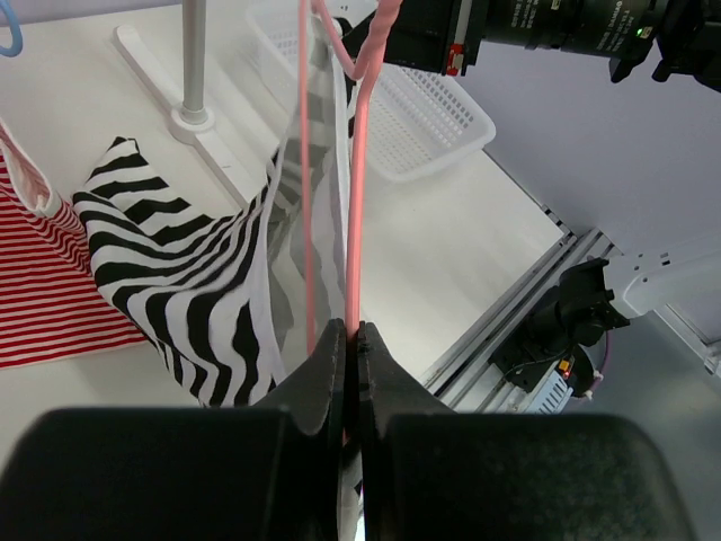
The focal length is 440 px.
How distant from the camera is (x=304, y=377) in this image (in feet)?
0.31

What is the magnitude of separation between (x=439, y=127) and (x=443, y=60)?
1.511ft

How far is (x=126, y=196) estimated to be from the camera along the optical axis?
51.5 cm

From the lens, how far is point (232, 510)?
0.03 metres

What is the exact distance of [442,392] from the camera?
1.803 ft

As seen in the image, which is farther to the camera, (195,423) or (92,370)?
(92,370)

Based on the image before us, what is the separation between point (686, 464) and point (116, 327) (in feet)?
2.54

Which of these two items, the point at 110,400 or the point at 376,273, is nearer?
the point at 110,400

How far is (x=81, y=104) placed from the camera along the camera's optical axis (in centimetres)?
56.4

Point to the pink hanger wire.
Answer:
(356, 214)

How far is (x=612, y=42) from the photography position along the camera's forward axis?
280 mm

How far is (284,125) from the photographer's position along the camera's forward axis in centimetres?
67.5

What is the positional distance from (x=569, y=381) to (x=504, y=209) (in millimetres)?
306

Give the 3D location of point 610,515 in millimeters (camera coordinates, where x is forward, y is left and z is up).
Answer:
(30, -17, -17)

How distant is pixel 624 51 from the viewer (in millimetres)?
284

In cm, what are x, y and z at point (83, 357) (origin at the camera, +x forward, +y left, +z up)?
(42.6, 27.2, -8.2)

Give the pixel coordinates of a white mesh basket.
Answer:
(423, 113)

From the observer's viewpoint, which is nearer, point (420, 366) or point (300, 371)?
point (300, 371)

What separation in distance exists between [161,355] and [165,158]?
0.920 ft
